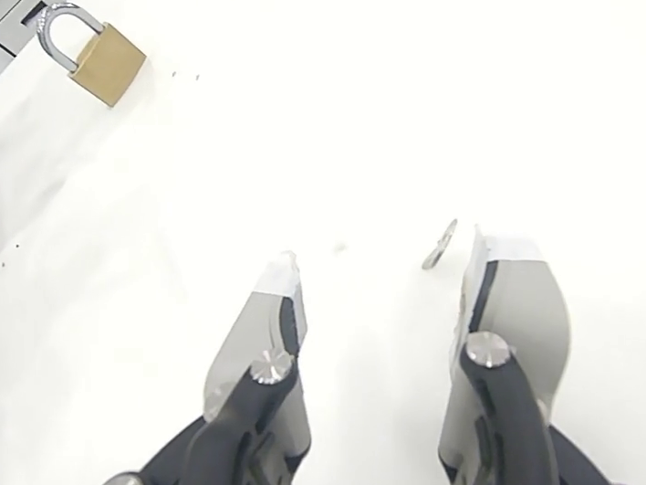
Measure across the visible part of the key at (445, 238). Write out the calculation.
Actual span ≈ 2.4 cm
Edge pixels: (425, 270), (457, 221)
Span in the image = √((457 − 425)² + (270 − 221)²) = 59 px
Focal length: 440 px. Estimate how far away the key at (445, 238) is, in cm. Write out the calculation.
Depth = focal length × actual span / span in the image = 440 × 2.4 / 59 = 17.9 cm
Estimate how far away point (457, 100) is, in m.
0.198
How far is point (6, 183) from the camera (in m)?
0.323
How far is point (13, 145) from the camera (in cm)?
33.7
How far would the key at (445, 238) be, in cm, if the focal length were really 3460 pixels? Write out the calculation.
Depth = focal length × actual span / span in the image = 3460 × 2.4 / 59 = 140.7 cm
